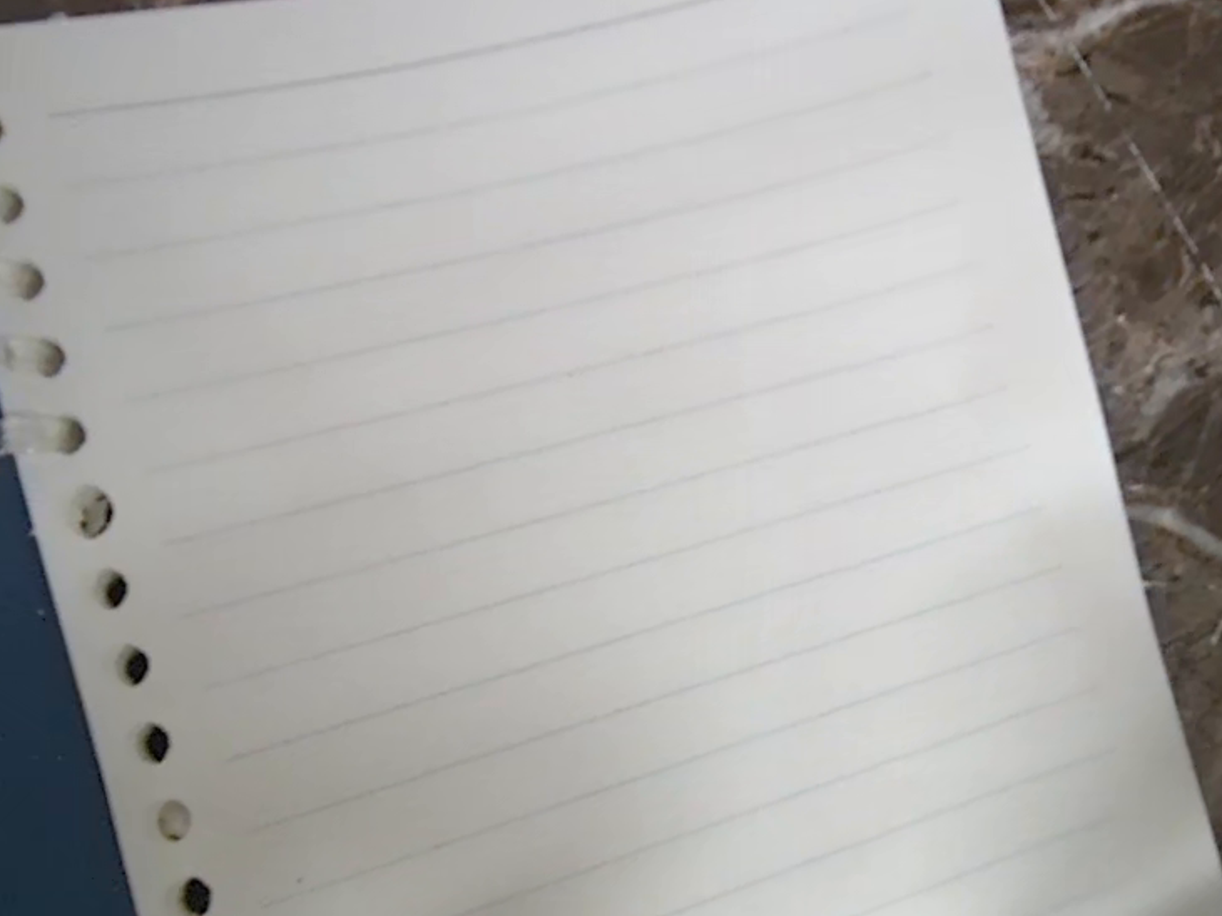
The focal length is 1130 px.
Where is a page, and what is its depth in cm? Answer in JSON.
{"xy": [587, 534], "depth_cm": 16.3}
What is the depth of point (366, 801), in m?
0.15
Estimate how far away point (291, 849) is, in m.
0.15
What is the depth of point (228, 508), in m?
0.15
